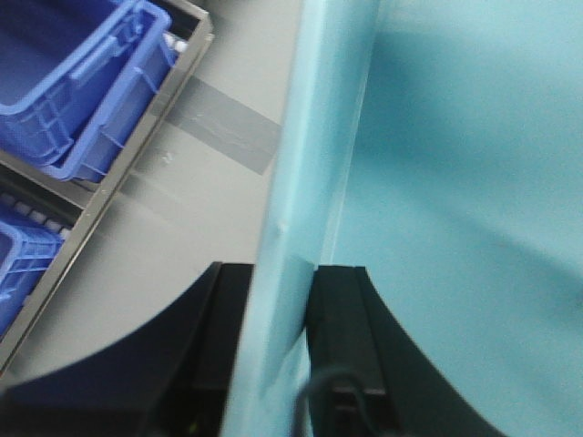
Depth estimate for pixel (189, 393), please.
around 7.7 centimetres
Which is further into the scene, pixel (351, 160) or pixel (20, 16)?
pixel (20, 16)
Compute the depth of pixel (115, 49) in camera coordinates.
around 68.7 centimetres
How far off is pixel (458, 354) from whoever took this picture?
around 17.8 centimetres
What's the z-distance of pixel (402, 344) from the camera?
around 8.4 centimetres
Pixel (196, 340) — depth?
around 8.3 centimetres
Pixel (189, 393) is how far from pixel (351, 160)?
around 13.5 centimetres
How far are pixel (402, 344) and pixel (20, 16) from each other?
around 100.6 centimetres
